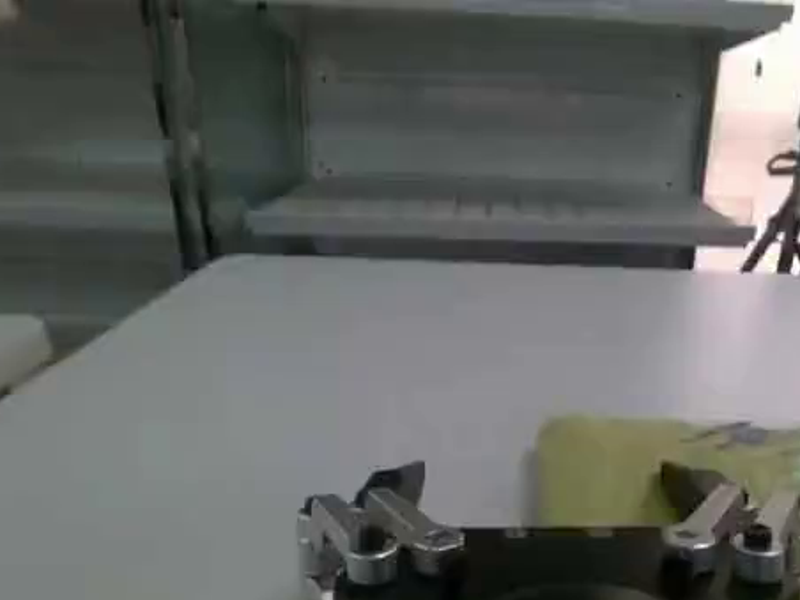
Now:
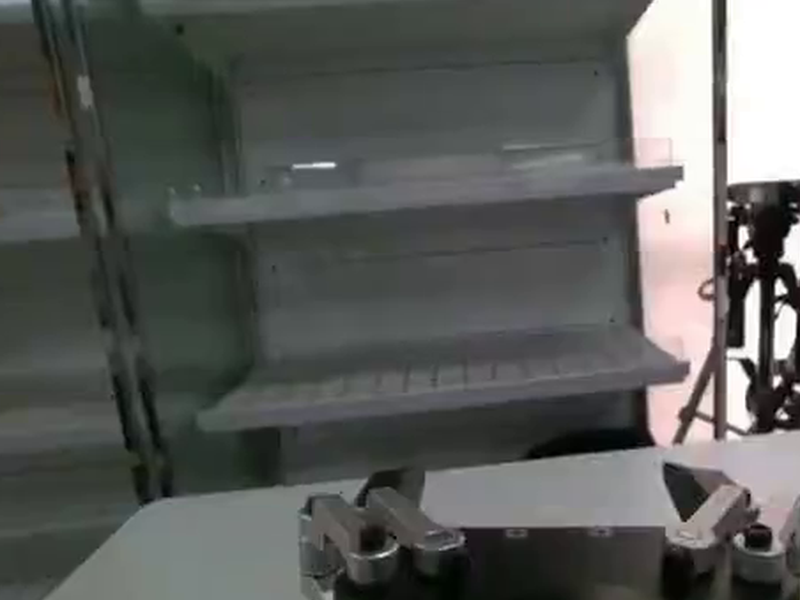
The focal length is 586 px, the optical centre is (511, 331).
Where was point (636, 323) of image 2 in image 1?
[696, 189]
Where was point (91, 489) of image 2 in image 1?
[130, 286]
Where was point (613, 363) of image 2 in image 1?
[668, 221]
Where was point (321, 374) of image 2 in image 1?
[369, 195]
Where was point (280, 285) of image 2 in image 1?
[330, 99]
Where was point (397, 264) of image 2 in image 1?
[455, 92]
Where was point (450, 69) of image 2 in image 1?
out of view
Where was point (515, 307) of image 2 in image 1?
[572, 156]
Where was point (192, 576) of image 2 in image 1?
[278, 312]
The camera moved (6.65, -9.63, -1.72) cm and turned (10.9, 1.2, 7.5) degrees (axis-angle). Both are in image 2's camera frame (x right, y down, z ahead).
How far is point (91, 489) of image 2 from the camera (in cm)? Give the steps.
Match in image 1: (130, 286)
Lens distortion: small
Without the rotation = (130, 286) rotated by (-10.9, -1.2, -7.5) degrees = (112, 450)
Shift in y = 450 - 489 = -39 px
Pixels from centre = 450 - 331 = 119 px
Depth = (focal length × move down - pixels from centre × move ahead) / shift = (586 × (-9.63) - 119 × (-1.72)) / (-39) = (-5643.18 - (-204.68)) / (-39) = -5438.5 / (-39) = 139.4 cm
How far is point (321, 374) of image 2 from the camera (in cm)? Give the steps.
Match in image 1: (369, 195)
Lens distortion: small
Without the rotation = (369, 195) rotated by (-10.9, -1.2, -7.5) degrees = (350, 328)
Shift in y = 328 - 374 = -46 px
Pixels from centre = 328 - 331 = -3 px
Depth = (focal length × move down - pixels from centre × move ahead) / shift = (586 × (-9.63) - (-3) × (-1.72)) / (-46) = (-5643.18 - 5.16) / (-46) = -5648.34 / (-46) = 122.8 cm
